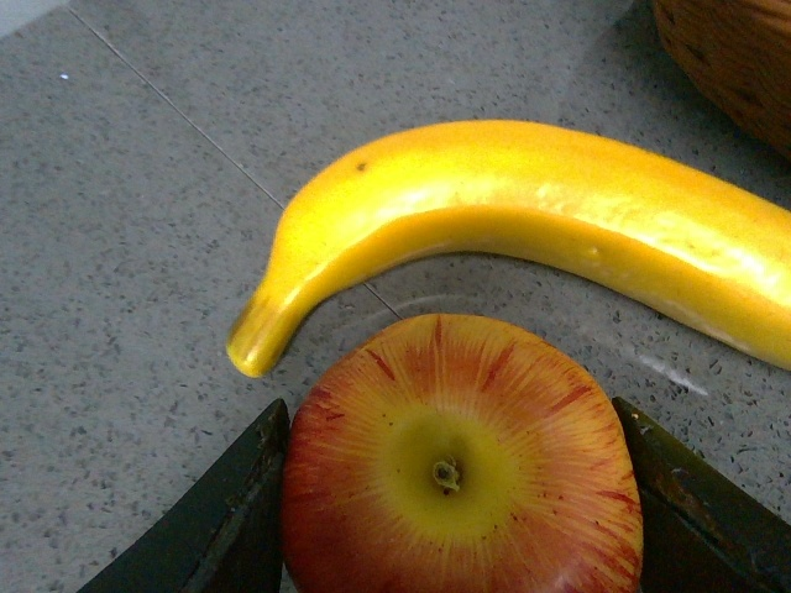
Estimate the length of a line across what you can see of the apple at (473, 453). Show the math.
True span ~ 5.3 cm
Opposite edges: (287, 453), (627, 453)
Span in the image = 627 - 287 = 340 px
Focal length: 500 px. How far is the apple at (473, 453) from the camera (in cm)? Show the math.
Depth = focal length * true span / span in the image = 500 * 5.3 / 340 = 7.8 cm
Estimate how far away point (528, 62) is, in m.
0.21
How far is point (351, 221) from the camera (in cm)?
14.5
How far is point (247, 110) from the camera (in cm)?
21.1
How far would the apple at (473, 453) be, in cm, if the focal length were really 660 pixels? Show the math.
Depth = focal length * true span / span in the image = 660 * 5.3 / 340 = 10.3 cm
